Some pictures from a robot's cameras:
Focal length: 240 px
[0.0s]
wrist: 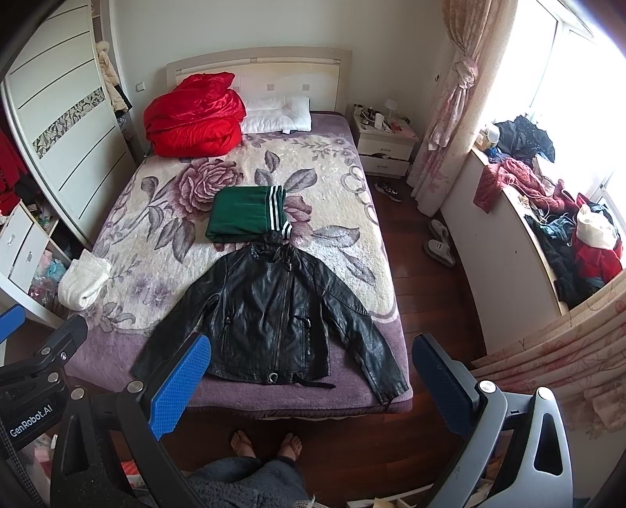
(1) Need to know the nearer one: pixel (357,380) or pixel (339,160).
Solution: pixel (357,380)
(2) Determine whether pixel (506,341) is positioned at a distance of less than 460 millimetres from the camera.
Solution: nope
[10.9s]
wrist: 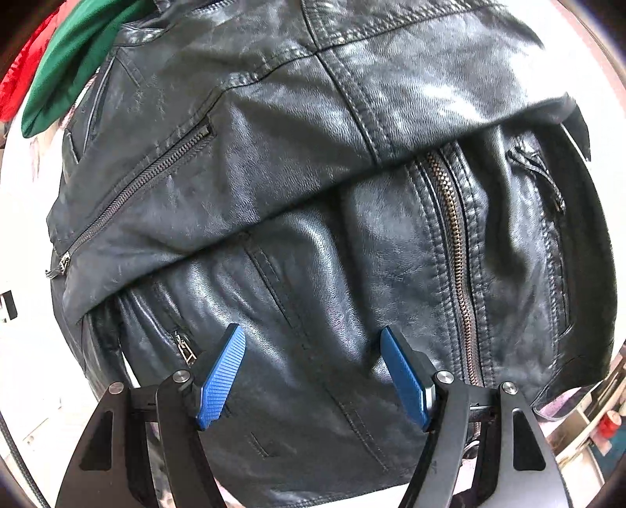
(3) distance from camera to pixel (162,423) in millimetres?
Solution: 43
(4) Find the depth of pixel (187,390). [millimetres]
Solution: 61
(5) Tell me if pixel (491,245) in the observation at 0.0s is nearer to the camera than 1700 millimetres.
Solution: yep
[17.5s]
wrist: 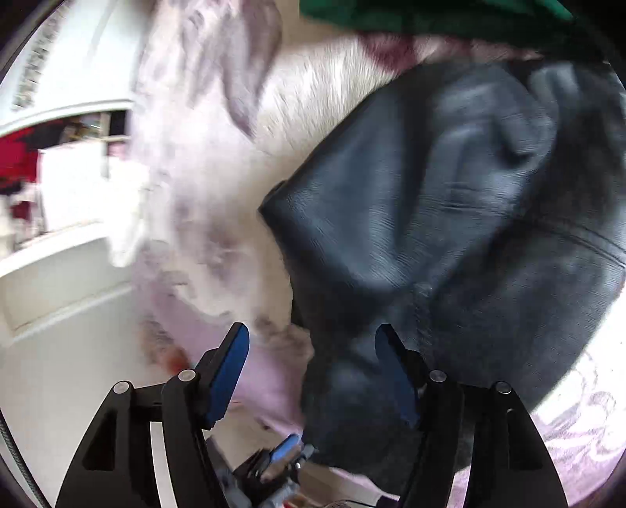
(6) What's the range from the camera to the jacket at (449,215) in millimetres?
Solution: 92
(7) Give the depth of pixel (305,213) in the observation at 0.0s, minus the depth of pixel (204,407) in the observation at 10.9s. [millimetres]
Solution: 1004
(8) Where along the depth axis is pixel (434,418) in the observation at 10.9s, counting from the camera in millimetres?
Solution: 52
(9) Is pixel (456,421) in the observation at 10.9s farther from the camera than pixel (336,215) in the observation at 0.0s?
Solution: nope
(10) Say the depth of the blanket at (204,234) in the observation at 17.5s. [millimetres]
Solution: 218
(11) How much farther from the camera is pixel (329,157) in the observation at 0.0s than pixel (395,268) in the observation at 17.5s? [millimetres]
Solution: 1206
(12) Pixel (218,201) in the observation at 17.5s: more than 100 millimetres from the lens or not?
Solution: yep
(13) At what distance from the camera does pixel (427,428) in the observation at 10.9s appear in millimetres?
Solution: 51
